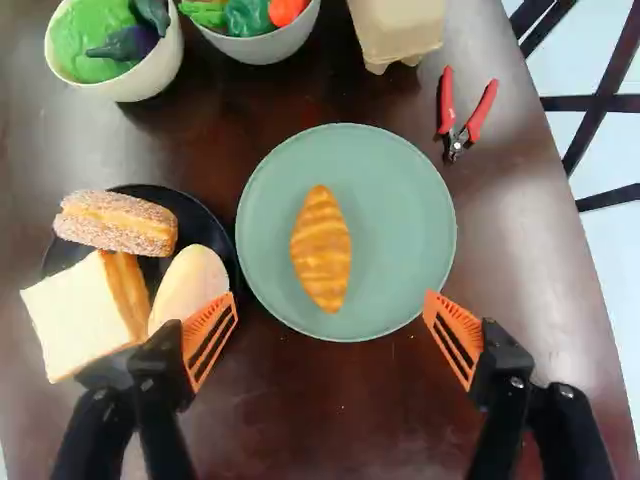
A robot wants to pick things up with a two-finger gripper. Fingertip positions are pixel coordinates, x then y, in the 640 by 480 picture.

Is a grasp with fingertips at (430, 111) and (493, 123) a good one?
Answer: Yes

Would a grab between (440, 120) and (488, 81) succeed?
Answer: No

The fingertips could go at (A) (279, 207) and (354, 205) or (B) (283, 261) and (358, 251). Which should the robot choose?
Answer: B

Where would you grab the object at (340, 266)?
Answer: [[282, 248], [358, 249]]

